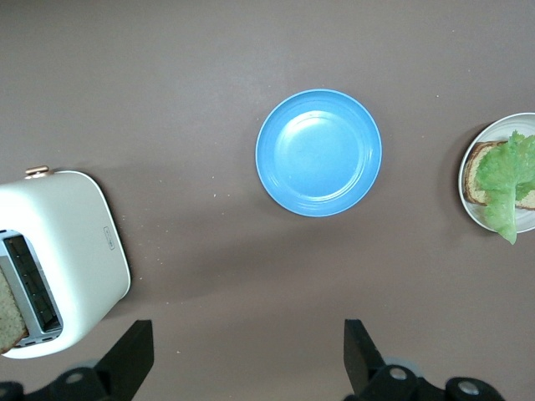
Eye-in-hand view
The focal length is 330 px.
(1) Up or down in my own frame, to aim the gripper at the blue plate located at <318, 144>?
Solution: up
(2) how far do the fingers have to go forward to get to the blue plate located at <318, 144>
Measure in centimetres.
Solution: 36.5
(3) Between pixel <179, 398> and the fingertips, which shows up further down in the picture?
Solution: pixel <179, 398>
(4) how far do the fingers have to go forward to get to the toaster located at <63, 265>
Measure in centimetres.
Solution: 22.8
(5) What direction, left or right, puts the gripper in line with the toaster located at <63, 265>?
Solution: left
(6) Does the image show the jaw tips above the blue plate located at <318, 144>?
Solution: no
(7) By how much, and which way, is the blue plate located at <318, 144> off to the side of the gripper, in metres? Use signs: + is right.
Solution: +0.087
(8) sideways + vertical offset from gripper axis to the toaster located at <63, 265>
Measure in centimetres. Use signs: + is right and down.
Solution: (-24.4, +3.3)
